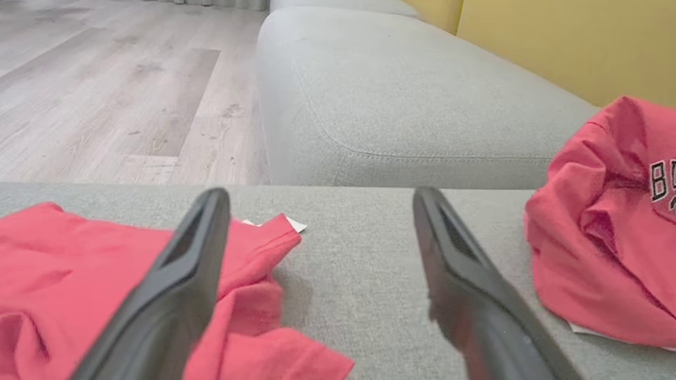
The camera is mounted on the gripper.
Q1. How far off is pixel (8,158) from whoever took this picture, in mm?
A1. The camera is 1081 millimeters from pixel (8,158).

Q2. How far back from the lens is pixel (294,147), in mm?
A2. Around 687 millimeters.

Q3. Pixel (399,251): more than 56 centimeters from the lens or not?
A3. Nope

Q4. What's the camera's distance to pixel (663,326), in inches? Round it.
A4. About 10 inches from the camera.

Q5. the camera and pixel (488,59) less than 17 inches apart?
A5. Nope

